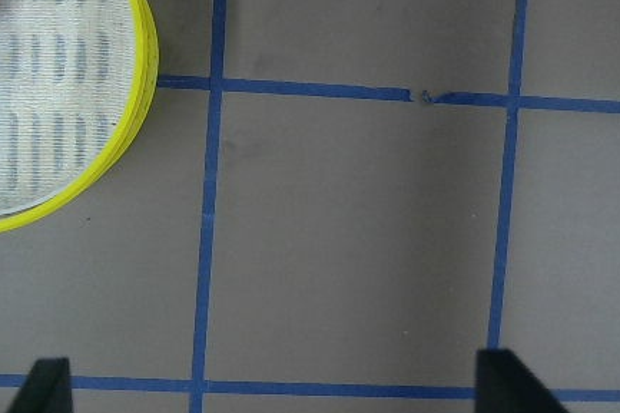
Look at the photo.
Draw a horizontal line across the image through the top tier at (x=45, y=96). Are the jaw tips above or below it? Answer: below
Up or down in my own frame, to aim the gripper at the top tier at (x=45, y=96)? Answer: up
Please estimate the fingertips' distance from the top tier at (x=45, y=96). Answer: 29.6 cm
